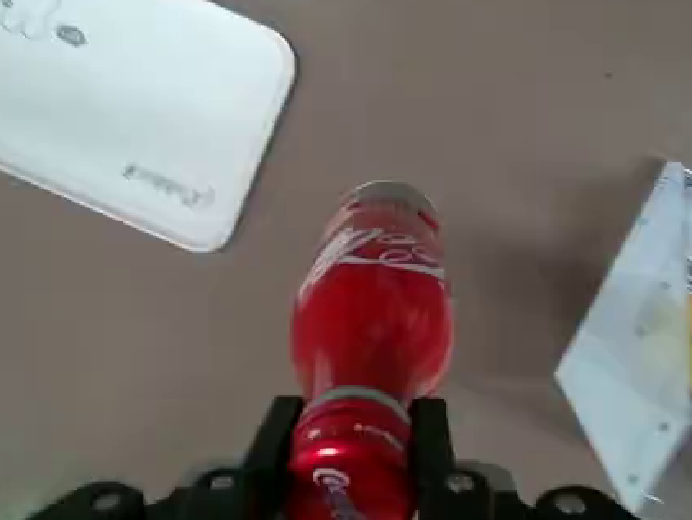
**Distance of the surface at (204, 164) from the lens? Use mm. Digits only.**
606

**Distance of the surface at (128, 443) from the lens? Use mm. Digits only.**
692

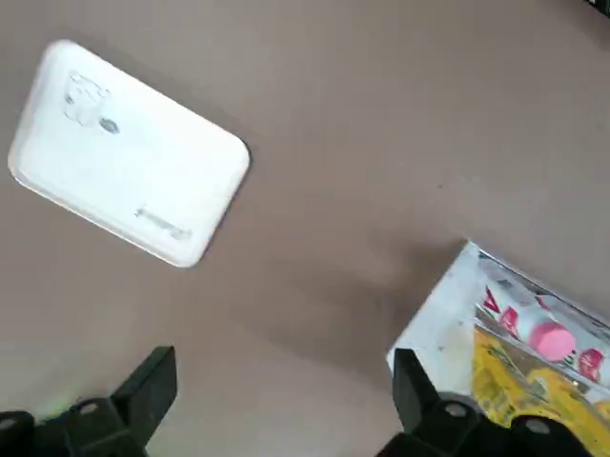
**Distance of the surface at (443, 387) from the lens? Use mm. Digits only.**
461

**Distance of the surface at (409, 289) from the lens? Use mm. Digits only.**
591

